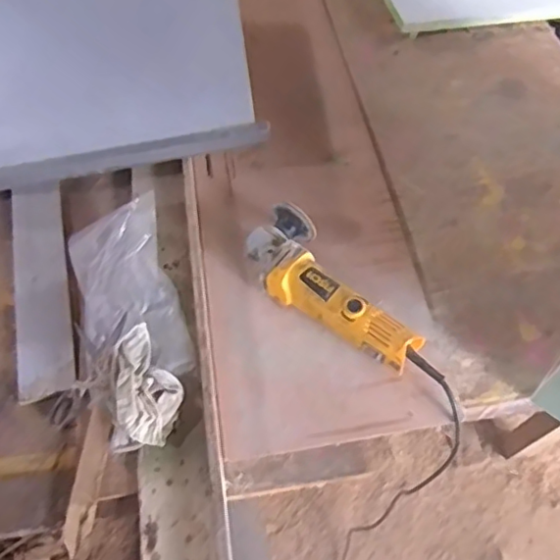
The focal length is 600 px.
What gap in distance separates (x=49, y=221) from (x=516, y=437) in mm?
1063

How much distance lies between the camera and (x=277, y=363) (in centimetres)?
76.6

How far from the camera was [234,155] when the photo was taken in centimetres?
93.9

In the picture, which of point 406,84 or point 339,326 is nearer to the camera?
point 339,326

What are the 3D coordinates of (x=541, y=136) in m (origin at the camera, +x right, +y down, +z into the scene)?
(0.443, -0.242, 0.986)

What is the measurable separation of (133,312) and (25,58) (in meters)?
0.509

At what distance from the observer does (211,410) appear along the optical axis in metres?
0.696

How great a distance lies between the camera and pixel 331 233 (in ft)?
2.767

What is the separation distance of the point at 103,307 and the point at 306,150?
1.263ft

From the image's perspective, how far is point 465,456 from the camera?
4.737 ft

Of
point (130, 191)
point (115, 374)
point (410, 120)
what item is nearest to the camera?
point (115, 374)

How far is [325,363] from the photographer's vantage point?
2.519ft

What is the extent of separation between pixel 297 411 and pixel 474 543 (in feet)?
2.958

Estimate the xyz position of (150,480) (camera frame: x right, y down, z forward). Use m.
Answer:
(-0.141, 0.219, 0.678)

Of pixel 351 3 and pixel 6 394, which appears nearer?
pixel 6 394

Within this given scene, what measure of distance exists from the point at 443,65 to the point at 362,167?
31.0 cm

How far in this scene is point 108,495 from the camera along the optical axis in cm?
67.9

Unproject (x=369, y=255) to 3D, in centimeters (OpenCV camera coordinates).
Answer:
(12.5, -3.5, 83.2)

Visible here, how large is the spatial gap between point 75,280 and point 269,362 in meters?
0.283

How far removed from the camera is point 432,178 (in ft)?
3.036

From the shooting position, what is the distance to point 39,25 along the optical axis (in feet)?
3.271

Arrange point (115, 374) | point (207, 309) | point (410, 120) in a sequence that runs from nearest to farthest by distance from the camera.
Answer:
1. point (115, 374)
2. point (207, 309)
3. point (410, 120)

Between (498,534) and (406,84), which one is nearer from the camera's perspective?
(406,84)
